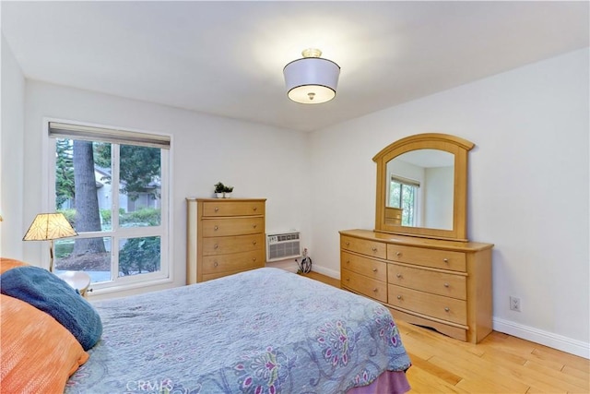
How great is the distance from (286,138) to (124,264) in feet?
9.32

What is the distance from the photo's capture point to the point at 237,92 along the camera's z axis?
3008 mm

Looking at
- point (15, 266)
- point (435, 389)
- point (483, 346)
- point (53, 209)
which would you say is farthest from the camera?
point (53, 209)

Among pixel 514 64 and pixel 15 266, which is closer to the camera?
pixel 15 266

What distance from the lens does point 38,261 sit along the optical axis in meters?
2.77

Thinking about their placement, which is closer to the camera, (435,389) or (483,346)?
(435,389)

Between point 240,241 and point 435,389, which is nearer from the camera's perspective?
point 435,389

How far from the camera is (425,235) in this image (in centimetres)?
307

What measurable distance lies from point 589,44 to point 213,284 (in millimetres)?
3343

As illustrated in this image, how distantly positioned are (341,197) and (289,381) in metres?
3.27

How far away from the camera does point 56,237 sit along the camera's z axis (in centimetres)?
215

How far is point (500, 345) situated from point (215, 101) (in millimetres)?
3702

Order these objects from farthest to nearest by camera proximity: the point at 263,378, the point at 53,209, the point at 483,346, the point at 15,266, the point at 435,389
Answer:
1. the point at 53,209
2. the point at 483,346
3. the point at 435,389
4. the point at 15,266
5. the point at 263,378

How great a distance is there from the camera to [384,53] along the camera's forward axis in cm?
219

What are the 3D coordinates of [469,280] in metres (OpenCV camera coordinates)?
(1.50, 0.71, 2.40)

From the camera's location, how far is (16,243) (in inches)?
93.7

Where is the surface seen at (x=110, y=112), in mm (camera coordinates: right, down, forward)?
(-2058, -944, 3111)

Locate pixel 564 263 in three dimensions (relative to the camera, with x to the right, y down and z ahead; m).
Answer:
(2.19, 0.54, 2.27)

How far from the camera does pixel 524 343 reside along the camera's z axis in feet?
7.82

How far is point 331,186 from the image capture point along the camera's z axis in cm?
442

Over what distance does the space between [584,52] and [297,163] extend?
3403 millimetres

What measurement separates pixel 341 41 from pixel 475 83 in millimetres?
1645

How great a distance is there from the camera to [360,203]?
395 centimetres
